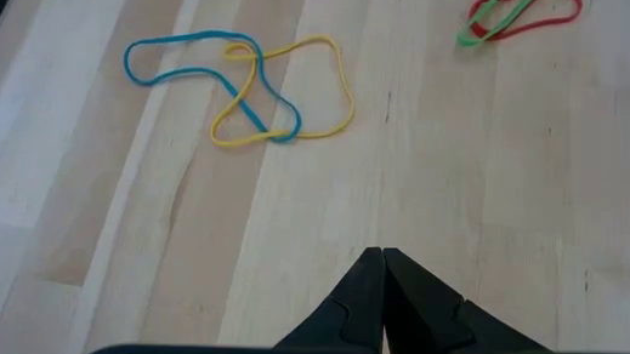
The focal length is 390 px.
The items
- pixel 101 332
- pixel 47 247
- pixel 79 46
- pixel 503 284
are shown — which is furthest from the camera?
pixel 79 46

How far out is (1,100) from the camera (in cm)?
30.0

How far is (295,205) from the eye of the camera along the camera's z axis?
246 millimetres

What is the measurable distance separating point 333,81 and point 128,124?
0.477 ft

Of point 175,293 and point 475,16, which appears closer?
point 175,293

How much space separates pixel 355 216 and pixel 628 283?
0.157 m

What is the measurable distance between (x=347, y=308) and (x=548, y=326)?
0.192 metres

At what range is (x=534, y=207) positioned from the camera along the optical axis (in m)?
0.226

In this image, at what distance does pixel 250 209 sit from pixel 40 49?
0.704 ft

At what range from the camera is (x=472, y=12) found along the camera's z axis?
0.274 metres

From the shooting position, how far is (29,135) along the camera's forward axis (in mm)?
287

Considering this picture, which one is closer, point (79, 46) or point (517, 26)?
point (517, 26)

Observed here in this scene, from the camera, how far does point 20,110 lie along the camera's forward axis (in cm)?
29.5

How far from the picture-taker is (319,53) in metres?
0.279

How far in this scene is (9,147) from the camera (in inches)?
11.26

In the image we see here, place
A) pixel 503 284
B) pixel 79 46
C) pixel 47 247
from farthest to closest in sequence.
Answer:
pixel 79 46 → pixel 47 247 → pixel 503 284

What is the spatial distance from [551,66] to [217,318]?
10.46 inches

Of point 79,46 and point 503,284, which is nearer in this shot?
point 503,284

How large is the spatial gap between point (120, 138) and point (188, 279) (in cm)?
11.2

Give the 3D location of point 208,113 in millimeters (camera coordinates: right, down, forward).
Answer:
(-73, -43, 275)

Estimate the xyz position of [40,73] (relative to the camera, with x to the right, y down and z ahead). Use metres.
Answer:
(-0.204, -0.077, 0.303)

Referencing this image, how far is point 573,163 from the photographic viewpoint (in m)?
0.232

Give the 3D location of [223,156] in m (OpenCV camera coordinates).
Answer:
(-0.060, -0.013, 0.263)
